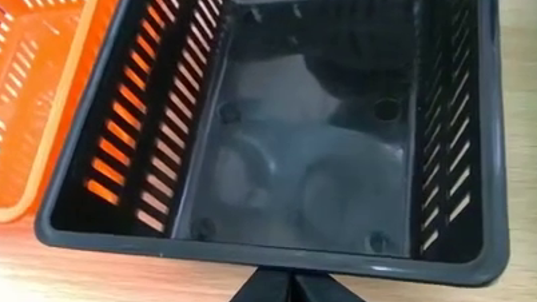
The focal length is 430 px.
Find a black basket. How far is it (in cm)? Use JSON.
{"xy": [285, 142], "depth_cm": 16.9}
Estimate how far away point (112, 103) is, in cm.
13.4
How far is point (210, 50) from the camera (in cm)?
18.8
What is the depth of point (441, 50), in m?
0.144
